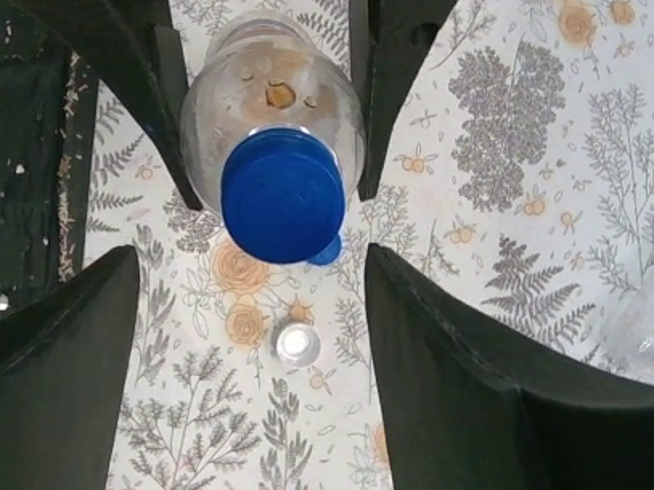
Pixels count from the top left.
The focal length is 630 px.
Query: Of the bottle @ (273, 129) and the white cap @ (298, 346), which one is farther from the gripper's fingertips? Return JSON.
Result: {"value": "white cap"}
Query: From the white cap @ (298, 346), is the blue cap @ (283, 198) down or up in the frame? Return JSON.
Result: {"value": "up"}
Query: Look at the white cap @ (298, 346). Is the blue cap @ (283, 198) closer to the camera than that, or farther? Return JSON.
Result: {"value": "closer"}
